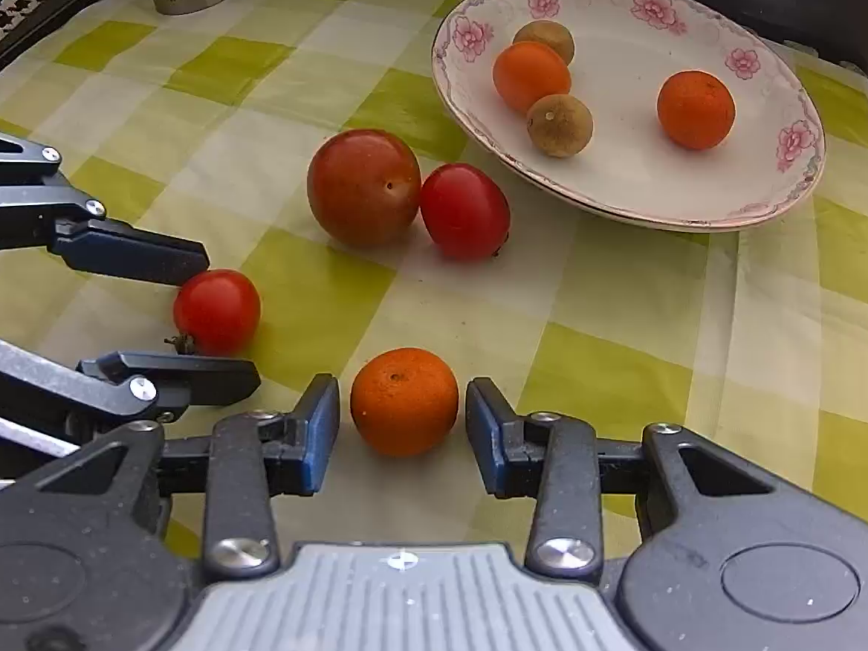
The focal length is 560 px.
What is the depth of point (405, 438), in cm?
13.5
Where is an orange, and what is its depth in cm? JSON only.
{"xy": [404, 400], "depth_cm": 13.4}
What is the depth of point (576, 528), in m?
0.061
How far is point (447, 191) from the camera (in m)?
0.190
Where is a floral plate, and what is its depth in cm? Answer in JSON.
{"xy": [791, 183], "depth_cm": 18.2}
